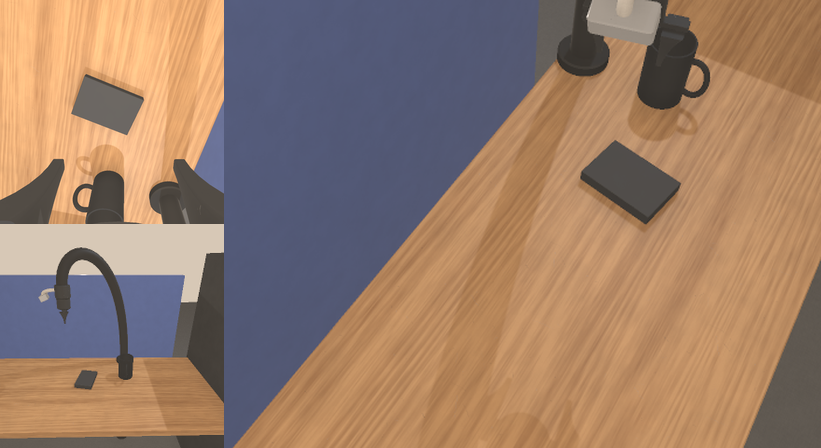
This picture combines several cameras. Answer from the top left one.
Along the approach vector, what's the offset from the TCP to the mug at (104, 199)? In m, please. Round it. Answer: approximately 0.22 meters
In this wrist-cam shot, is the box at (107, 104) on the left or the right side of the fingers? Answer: left
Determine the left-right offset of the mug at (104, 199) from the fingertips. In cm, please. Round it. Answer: 3 centimeters left
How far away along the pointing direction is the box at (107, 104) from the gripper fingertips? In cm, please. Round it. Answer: approximately 29 centimeters
